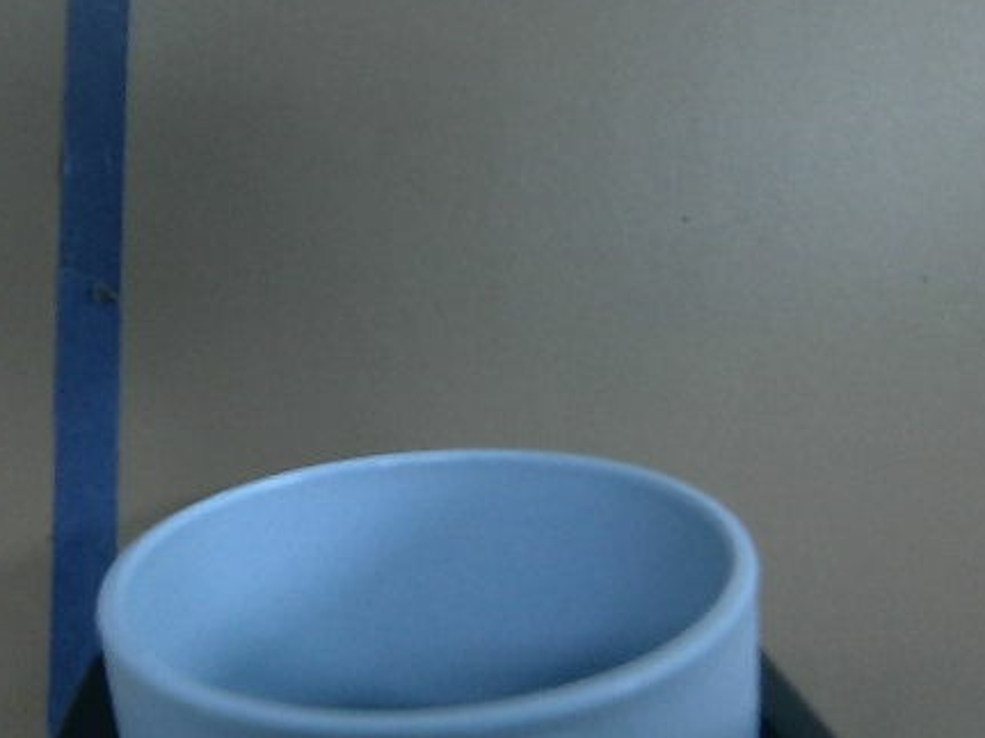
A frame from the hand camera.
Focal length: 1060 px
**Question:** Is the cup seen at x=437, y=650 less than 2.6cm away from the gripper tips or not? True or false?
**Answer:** True.

